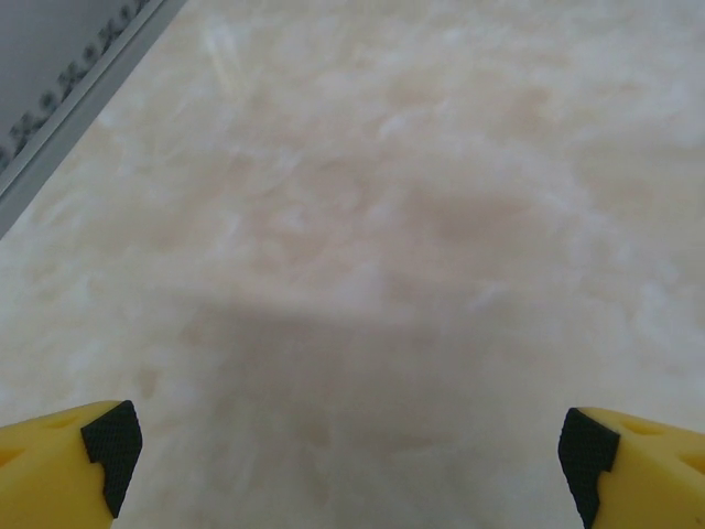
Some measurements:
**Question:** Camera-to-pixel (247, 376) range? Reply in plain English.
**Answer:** About 0.165 m from the camera.

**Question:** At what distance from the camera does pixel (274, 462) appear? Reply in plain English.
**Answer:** Its depth is about 0.148 m.

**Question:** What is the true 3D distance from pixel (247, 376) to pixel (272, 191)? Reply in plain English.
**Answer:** I get 0.092 m.

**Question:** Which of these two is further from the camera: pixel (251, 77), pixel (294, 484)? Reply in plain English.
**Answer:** Pixel (251, 77), it's more distant.

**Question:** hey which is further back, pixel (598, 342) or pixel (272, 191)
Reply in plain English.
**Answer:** pixel (272, 191)

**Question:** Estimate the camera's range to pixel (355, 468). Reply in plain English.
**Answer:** 0.145 m.

